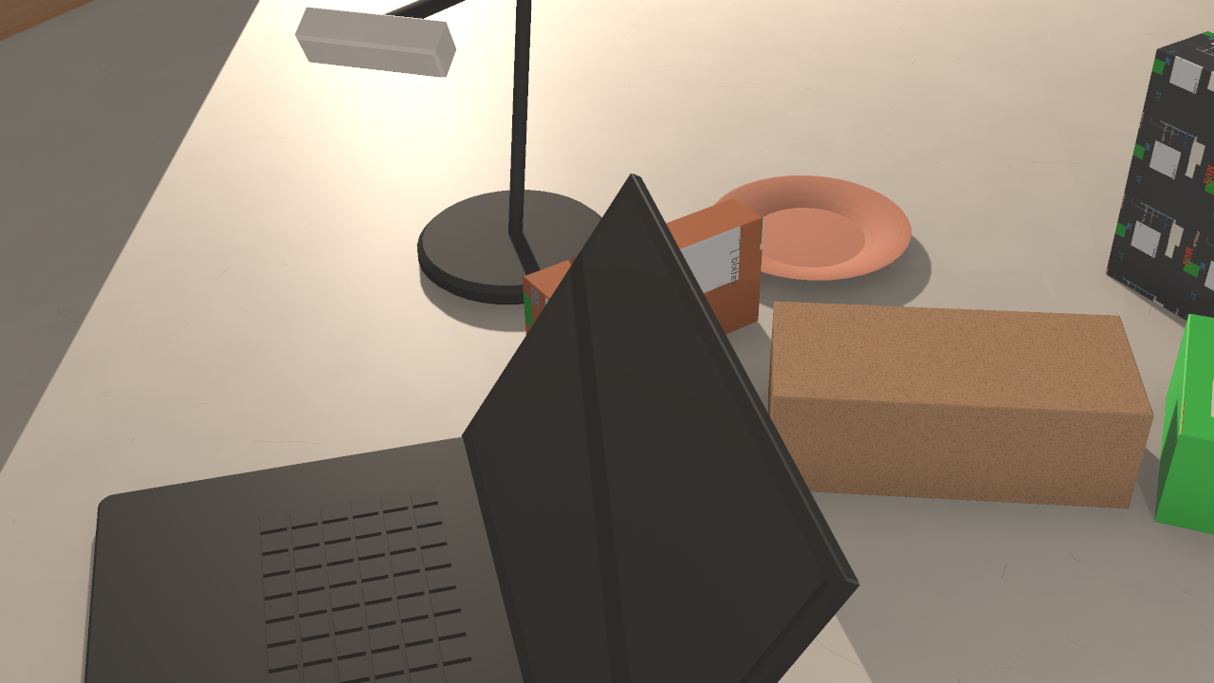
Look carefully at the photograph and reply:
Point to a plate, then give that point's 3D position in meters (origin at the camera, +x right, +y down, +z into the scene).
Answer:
[823,227], at (0.181, -0.095, 1.170)

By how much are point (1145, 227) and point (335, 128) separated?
2.402ft

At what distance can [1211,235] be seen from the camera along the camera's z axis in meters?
1.013

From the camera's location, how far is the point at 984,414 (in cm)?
86.0

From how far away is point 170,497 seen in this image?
90.0 cm

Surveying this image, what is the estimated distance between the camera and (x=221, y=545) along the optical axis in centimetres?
86.3

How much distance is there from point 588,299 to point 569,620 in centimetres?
20.3

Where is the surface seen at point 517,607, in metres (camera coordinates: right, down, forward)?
(-0.051, 0.153, 0.804)

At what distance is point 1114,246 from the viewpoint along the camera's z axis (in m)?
1.094

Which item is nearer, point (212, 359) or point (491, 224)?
point (212, 359)

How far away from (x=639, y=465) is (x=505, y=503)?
5.68 inches

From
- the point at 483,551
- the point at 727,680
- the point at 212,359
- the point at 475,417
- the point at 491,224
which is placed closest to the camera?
the point at 727,680

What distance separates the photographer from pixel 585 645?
2.393 feet

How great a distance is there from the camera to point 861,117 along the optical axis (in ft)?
4.396

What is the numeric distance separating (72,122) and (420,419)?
605 millimetres

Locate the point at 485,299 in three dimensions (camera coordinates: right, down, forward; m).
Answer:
(-0.094, -0.033, 1.086)

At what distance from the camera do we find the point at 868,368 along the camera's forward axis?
89.0 centimetres

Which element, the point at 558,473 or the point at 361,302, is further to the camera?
the point at 361,302
